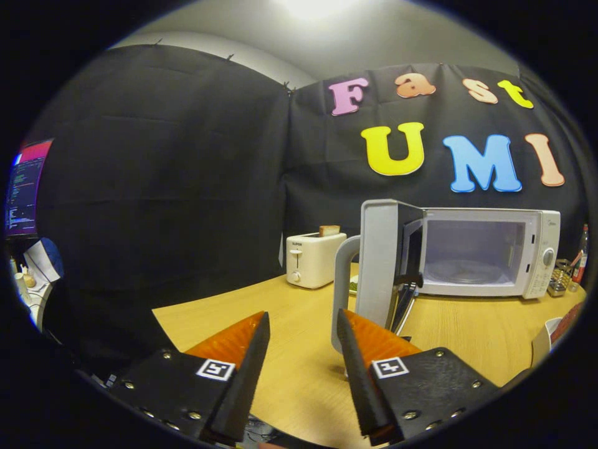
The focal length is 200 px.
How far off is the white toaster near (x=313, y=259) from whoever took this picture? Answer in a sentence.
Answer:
The scene depth at the white toaster near (x=313, y=259) is 538 mm.
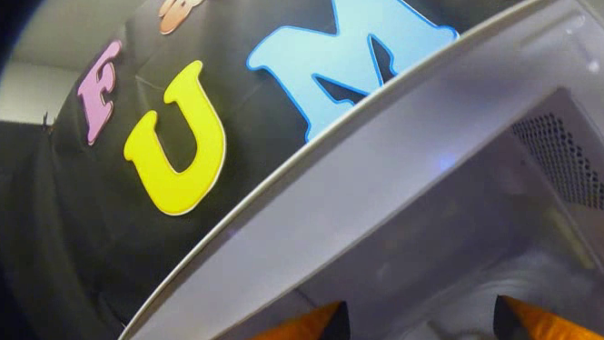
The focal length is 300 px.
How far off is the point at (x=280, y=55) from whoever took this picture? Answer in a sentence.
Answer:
The scene depth at the point at (x=280, y=55) is 560 mm.
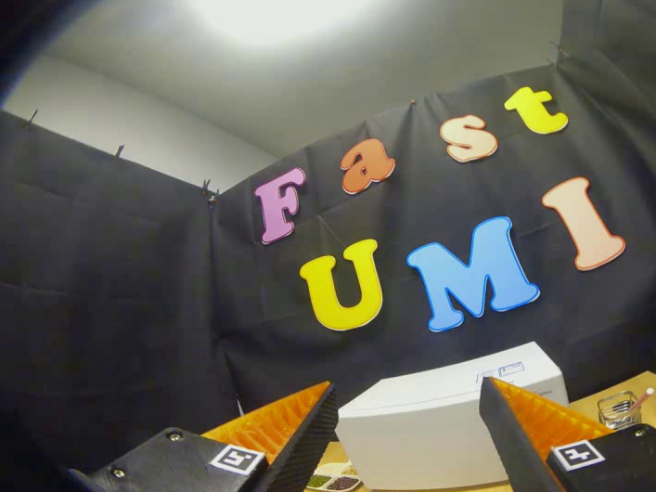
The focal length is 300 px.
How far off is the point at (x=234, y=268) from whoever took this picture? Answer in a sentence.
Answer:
The scene depth at the point at (x=234, y=268) is 1270 mm.
